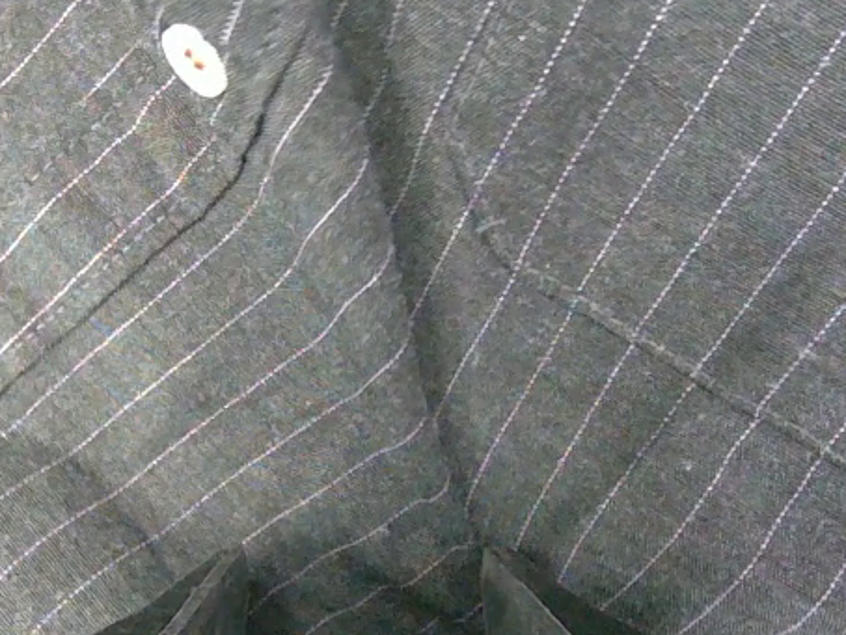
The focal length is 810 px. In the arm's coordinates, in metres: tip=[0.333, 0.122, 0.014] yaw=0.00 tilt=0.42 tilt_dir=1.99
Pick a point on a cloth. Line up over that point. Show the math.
Cloth: pixel (617, 272)
Spot straight below the gripper: (365, 557)
Offset right in the picture ≈ 0.040 m
Offset up in the picture ≈ 0.053 m
Picture right, in the arm's axes = (cos(yaw), sin(yaw)) = (cos(0.00), sin(0.00)) = (1.000, 0.000)
Picture up, in the arm's axes = (-sin(yaw), cos(yaw)) = (0.000, 1.000)
Move = offset right × picture right + offset up × picture up = 0.040 × (1.000, 0.000) + 0.053 × (0.000, 1.000) = (0.040, 0.053) m
Target = tip + move = (0.333, 0.122) + (0.040, 0.053) = (0.373, 0.175) m
Distance to move = √(0.040² + 0.053²) = 0.066 m
Lined up already (within 0.02 m)? 0.066 ≥ 0.02, so no
